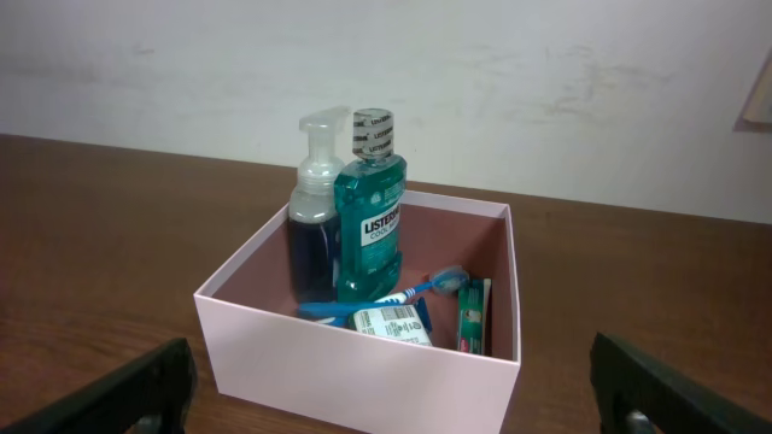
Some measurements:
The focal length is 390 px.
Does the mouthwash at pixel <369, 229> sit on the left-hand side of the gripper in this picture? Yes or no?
yes

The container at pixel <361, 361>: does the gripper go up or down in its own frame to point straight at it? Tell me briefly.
Move down.

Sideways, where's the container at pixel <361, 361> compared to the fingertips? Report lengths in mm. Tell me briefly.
Roughly 13 millimetres left.

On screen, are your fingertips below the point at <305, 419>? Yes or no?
No.

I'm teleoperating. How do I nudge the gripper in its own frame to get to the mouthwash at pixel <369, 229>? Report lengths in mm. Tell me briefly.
Move 12 millimetres left, 73 millimetres down and 216 millimetres forward.

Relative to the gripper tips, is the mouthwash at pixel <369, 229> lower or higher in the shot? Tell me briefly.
The mouthwash at pixel <369, 229> is higher in the shot.

